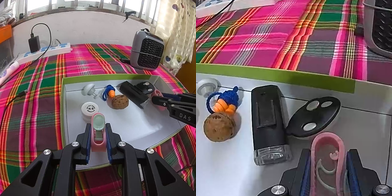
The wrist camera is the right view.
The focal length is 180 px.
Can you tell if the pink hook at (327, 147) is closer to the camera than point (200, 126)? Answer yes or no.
Yes.

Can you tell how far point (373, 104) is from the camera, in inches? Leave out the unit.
5.5

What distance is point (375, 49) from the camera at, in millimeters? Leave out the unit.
185

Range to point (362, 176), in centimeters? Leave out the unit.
8.2

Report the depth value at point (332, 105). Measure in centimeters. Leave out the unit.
13.0

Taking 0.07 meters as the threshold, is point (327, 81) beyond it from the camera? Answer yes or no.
Yes.

